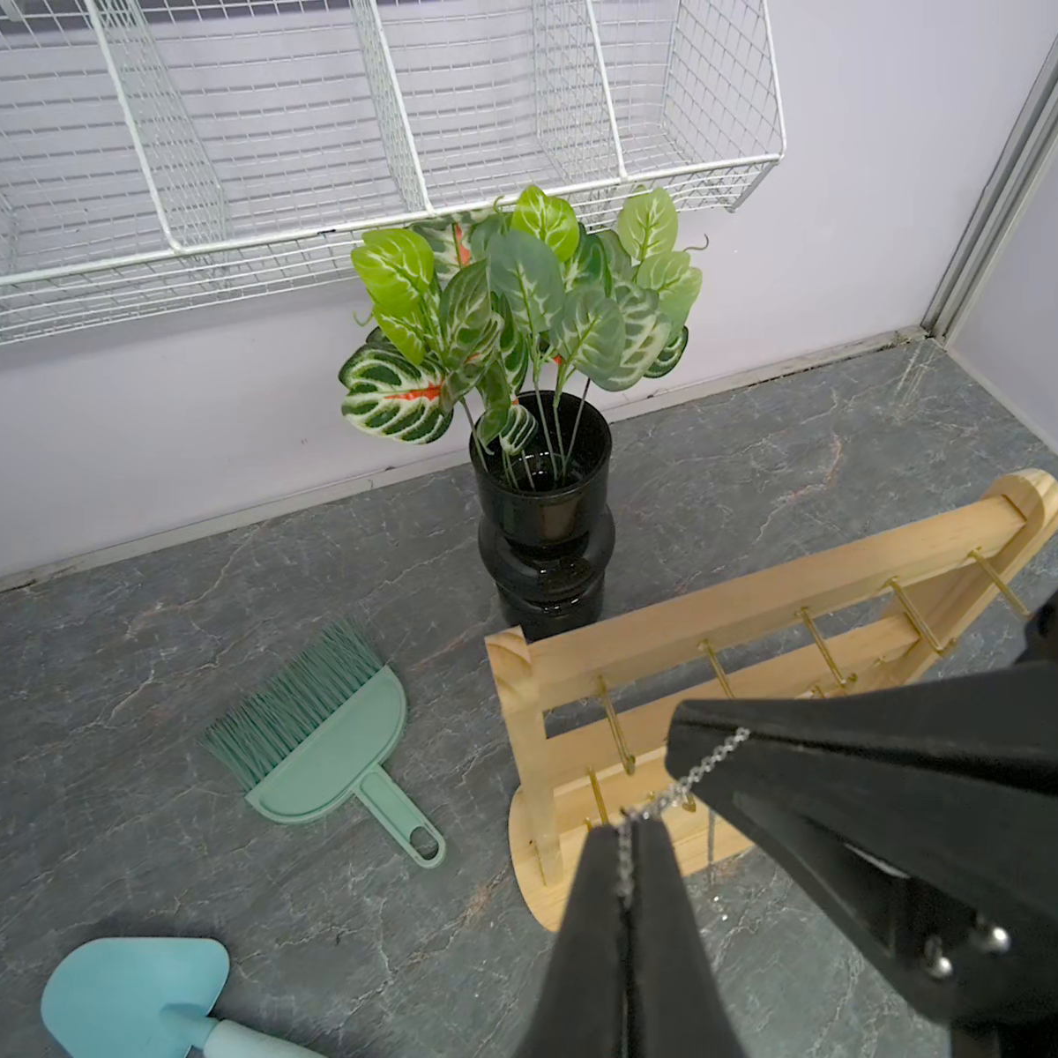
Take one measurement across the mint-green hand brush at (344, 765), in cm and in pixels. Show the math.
Physical size ≈ 18.5 cm
Edge pixels: (272, 678), (429, 867)
Size in pixels = √((429 - 272)² + (867 - 678)²) = 246 px
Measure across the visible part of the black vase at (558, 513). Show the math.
Physical size ≈ 8.4 cm
Edge pixels: (481, 520), (608, 509)
Size in pixels = √((608 - 481)² + (520 - 509)²) = 127 px
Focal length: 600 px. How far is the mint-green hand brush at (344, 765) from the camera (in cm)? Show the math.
Distance from the camera = focal length · physical size / size in pixels = 600 · 18.5 / 246 = 45.1 cm
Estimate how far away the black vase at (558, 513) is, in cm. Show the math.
Distance from the camera = focal length · physical size / size in pixels = 600 · 8.4 / 127 = 39.7 cm
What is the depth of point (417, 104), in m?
0.417
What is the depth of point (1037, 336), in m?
0.709
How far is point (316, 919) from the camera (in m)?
0.381
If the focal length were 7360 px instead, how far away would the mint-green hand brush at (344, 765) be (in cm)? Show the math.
Distance from the camera = focal length · physical size / size in pixels = 7360 · 18.5 / 246 = 553.5 cm
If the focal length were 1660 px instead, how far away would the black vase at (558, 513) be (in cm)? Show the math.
Distance from the camera = focal length · physical size / size in pixels = 1660 · 8.4 / 127 = 109.8 cm
